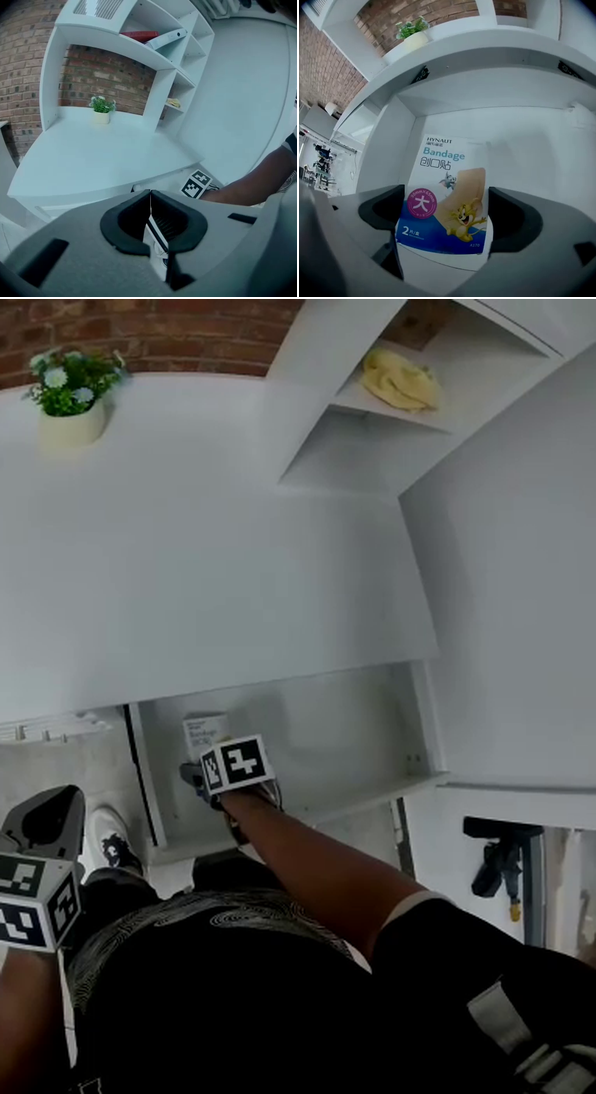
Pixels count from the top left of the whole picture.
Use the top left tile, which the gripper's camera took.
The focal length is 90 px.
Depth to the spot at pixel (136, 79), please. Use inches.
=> 25.3 inches
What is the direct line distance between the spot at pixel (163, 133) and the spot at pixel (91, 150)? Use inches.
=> 23.9 inches
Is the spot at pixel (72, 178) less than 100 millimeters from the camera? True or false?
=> False
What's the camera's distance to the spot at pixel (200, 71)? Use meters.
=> 0.546 meters
